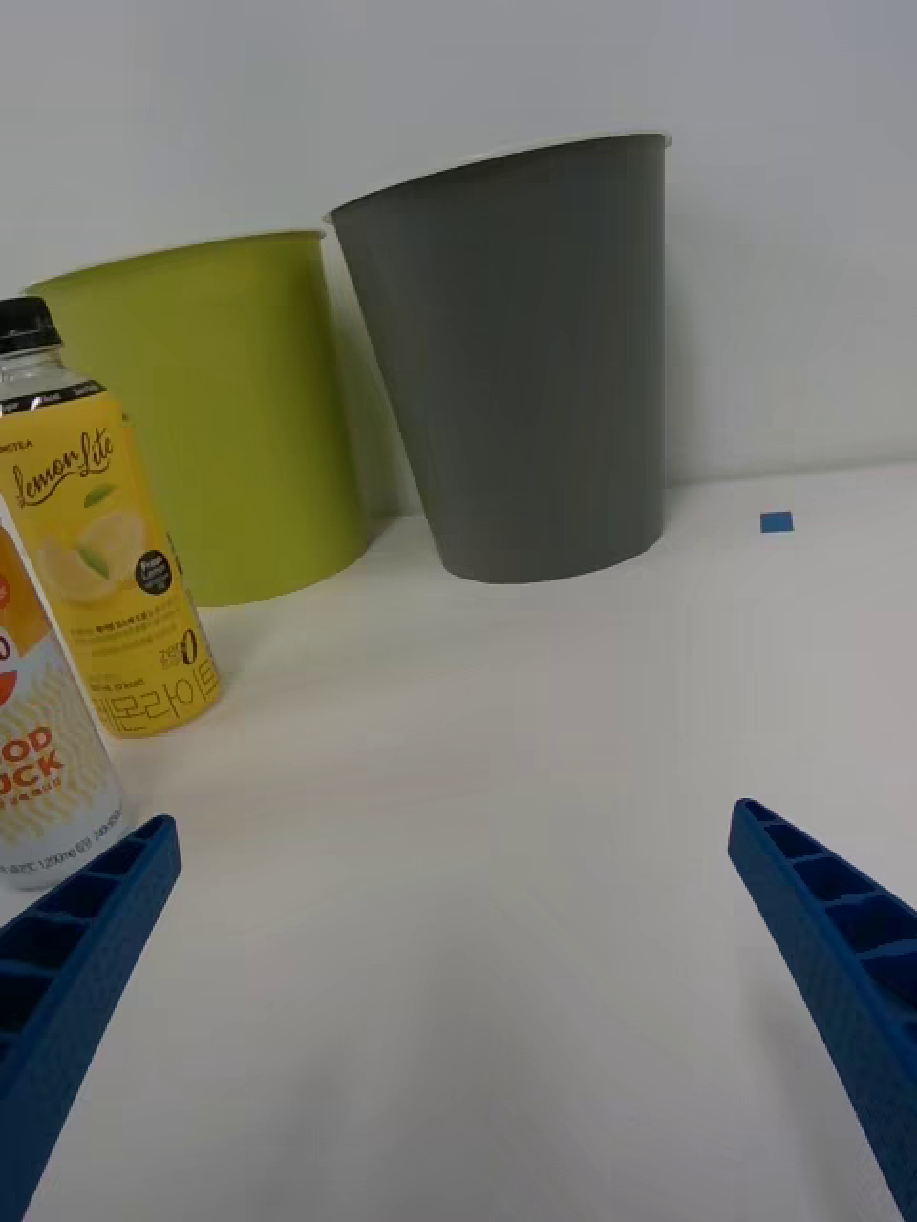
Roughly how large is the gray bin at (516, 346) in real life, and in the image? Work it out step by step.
Actual size ≈ 22.8 cm
Opposite edges: (494, 159), (597, 568)
Apparent size = √((597 - 494)² + (568 - 159)²) = 422 px
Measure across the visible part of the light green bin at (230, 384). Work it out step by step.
Actual size ≈ 22.6 cm
Opposite edges: (174, 251), (241, 602)
Apparent size = √((241 - 174)² + (602 - 251)²) = 357 px
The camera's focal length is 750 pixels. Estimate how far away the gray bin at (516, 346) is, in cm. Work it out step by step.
Depth = focal length × actual size / apparent size = 750 × 22.8 / 422 = 40.5 cm
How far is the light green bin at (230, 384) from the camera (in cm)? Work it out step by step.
Depth = focal length × actual size / apparent size = 750 × 22.6 / 357 = 47.5 cm
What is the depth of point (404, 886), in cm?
24.6
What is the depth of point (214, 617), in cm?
51.8
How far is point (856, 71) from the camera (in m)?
0.454
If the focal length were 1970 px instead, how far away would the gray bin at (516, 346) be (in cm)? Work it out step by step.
Depth = focal length × actual size / apparent size = 1970 × 22.8 / 422 = 106.4 cm
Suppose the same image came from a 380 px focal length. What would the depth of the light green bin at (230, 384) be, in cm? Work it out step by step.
Depth = focal length × actual size / apparent size = 380 × 22.6 / 357 = 24.1 cm
